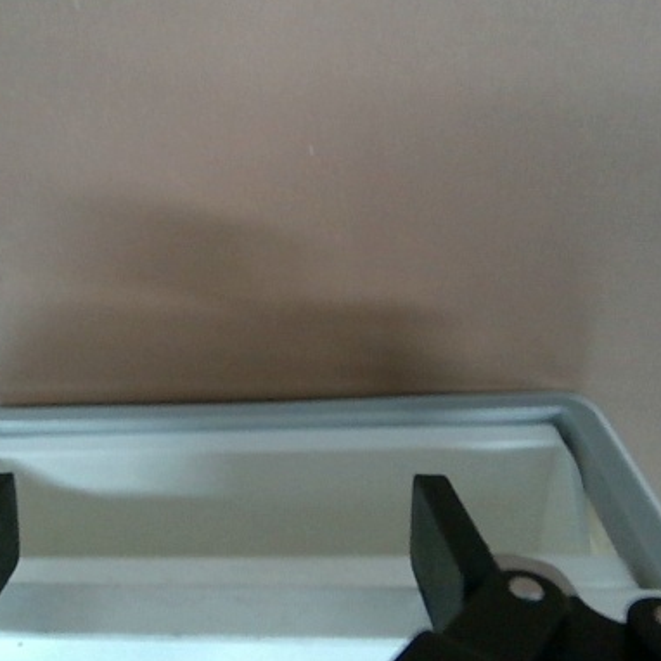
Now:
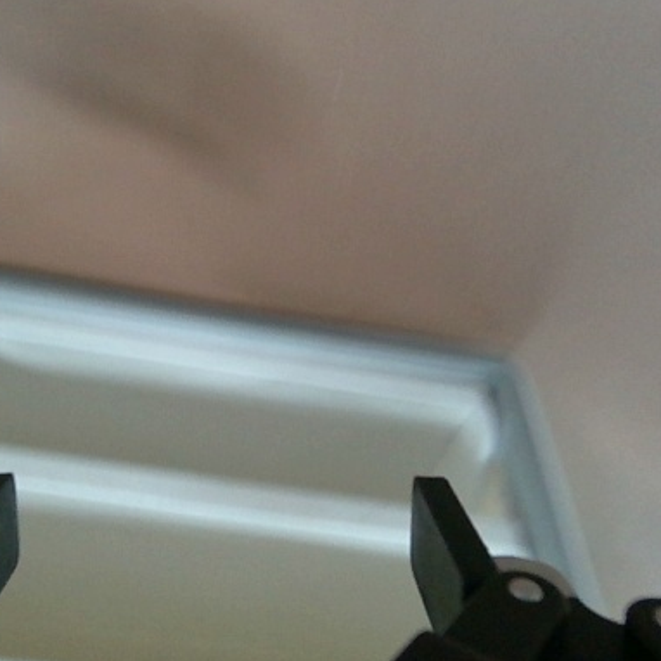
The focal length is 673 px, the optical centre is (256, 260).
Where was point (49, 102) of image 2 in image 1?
[70, 227]
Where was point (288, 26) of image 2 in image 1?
[254, 108]
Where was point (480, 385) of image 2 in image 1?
[549, 426]
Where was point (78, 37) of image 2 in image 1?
[83, 162]
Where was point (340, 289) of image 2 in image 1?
[377, 355]
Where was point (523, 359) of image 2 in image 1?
[593, 394]
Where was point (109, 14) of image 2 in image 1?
[105, 136]
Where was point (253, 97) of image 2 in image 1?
[242, 180]
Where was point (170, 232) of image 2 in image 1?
[201, 330]
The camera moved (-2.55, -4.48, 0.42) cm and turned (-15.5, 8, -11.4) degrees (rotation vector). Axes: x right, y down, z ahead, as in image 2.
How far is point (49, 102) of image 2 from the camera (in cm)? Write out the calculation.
In image 1: (70, 227)
Lens distortion: small
Corrected for the turn = (70, 227) rotated by (15.5, -8, 11.4) degrees = (-20, -20)
Shift in y = -20 − 102 = -122 px
Pixels from centre = -20 − 260 = -280 px
Depth = (focal length × move down − pixels from centre × move ahead) ÷ shift = (673 × (-4.48) − (-280) × 0.42) ÷ (-122) = (-3015.04 − (-117.6)) ÷ (-122) = -2897.44 ÷ (-122) = 23.7 cm
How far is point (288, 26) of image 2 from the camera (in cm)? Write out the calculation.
In image 1: (254, 108)
Lens distortion: small
Corrected for the turn = (254, 108) rotated by (15.5, -8, 11.4) degrees = (207, -109)
Shift in y = -109 − 26 = -135 px
Pixels from centre = -109 − 260 = -369 px
Depth = (focal length × move down − pixels from centre × move ahead) ÷ shift = (673 × (-4.48) − (-369) × 0.42) ÷ (-135) = (-3015.04 − (-154.98)) ÷ (-135) = -2860.06 ÷ (-135) = 21.2 cm
